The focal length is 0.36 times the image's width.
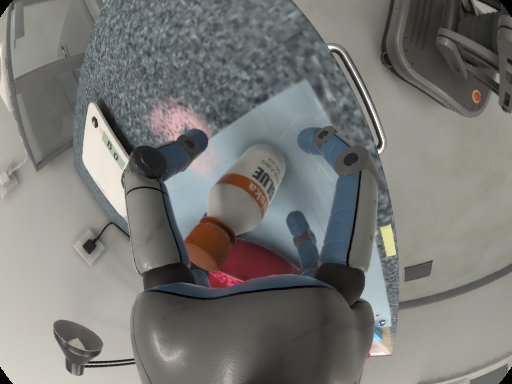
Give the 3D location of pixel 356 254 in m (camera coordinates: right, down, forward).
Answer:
(0.027, 0.017, 0.043)

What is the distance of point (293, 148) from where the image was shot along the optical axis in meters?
0.136

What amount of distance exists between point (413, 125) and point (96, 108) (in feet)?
3.452

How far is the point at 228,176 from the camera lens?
0.343ft

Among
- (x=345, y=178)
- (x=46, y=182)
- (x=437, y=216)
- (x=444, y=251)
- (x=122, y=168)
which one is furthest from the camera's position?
(x=444, y=251)

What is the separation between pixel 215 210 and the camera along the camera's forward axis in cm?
9.5

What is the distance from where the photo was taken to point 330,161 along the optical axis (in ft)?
0.245

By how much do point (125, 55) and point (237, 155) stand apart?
6.85 inches

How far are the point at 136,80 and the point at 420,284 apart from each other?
2.201 meters

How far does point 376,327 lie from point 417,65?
28.86 inches

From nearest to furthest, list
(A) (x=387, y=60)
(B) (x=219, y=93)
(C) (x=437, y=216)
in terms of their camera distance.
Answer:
(B) (x=219, y=93) < (A) (x=387, y=60) < (C) (x=437, y=216)

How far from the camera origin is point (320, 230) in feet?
0.572

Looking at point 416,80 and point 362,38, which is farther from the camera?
point 362,38

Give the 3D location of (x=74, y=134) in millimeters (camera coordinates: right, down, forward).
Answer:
(-433, -137, 280)

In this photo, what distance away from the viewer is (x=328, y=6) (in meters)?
0.452

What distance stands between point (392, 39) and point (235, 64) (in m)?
0.610

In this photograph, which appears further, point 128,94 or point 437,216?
point 437,216

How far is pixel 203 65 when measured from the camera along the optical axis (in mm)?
118

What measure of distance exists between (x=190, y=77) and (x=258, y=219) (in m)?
0.126

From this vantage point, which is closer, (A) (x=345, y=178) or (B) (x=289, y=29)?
(A) (x=345, y=178)

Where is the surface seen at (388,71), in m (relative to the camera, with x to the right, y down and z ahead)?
(0.556, -0.506, 0.528)

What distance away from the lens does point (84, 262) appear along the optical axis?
37.9 centimetres

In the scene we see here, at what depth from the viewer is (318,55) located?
0.295 ft
